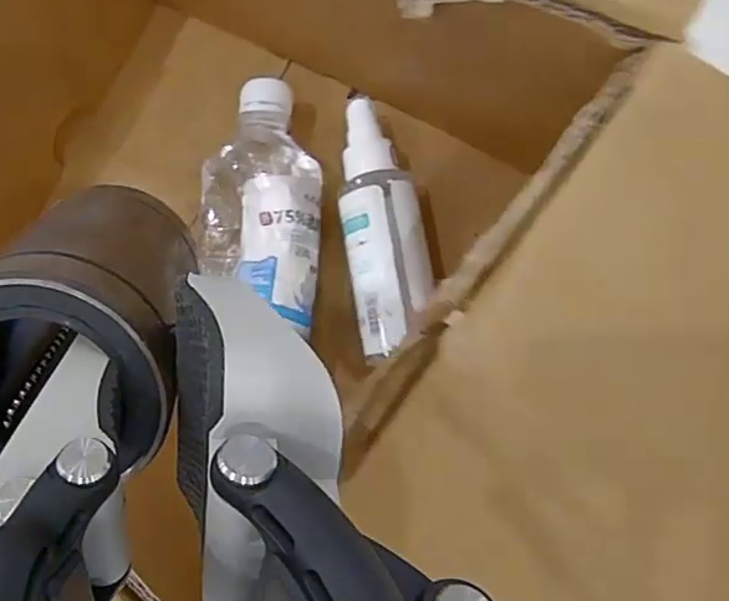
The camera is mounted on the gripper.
depth at the open box @ [698, 361] = 0.170 metres
the spot at pixel [450, 509] depth estimate = 0.181 metres
depth of the white spray bottle @ [376, 249] = 0.303 metres
